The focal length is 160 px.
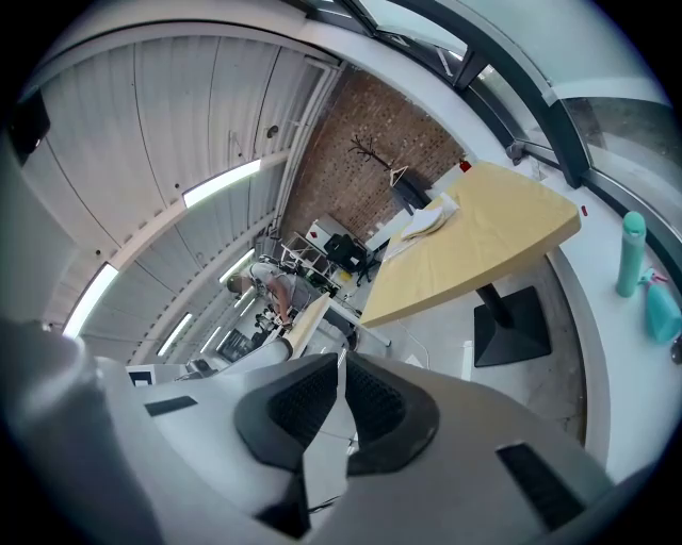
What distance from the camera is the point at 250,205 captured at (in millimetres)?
3274

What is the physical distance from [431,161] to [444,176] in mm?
293

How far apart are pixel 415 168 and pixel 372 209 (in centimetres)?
106.4

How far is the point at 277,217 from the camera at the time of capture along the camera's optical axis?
3739 mm

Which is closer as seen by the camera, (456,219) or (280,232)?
(456,219)

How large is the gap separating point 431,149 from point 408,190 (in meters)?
0.66

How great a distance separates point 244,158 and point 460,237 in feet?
11.03

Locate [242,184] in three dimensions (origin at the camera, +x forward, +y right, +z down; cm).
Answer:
(271.3, -202.3, -181.2)

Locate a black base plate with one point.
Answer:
(513, 330)

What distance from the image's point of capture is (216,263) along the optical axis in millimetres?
3154

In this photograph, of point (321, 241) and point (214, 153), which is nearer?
point (214, 153)

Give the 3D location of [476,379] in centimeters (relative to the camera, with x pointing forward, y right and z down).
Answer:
(60.1, 70.2, 55.2)

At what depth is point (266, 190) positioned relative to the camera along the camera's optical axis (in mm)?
3160

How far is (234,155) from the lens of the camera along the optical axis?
1979 millimetres

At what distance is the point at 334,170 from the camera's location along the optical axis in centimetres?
256.5

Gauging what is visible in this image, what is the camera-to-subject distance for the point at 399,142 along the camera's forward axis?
5.947ft

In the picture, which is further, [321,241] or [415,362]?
[321,241]

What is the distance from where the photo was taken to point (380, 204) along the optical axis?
9.020 feet
